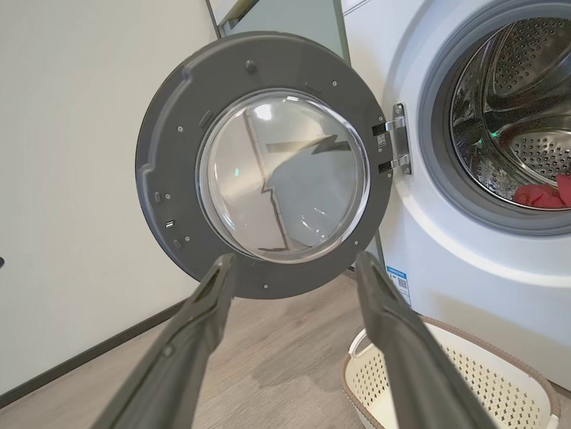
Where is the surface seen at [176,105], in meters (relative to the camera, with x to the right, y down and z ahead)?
(-0.159, -0.160, 0.427)

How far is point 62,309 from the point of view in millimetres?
991

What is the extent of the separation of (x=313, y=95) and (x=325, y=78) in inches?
1.32

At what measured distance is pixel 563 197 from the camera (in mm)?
489

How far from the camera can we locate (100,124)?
93.2 centimetres

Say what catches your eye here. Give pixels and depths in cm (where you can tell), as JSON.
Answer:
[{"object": "clothes", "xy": [561, 190], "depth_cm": 49.9}, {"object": "door", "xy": [264, 161], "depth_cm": 48.2}, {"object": "steel drum", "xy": [555, 124]}]

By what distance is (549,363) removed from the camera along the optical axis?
0.484 meters

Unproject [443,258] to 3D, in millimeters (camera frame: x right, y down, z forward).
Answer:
(332, 92, 595)

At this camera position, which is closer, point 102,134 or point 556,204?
point 556,204

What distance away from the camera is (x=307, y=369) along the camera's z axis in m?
0.718

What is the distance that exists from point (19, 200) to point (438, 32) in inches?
45.71

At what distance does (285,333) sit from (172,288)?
53.8 cm

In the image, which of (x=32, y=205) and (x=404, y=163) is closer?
(x=404, y=163)

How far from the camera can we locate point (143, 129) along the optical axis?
1.446 ft

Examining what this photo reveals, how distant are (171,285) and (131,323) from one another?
198 millimetres

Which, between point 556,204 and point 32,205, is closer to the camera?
point 556,204

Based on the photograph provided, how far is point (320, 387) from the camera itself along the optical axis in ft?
2.169

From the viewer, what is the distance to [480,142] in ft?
2.324
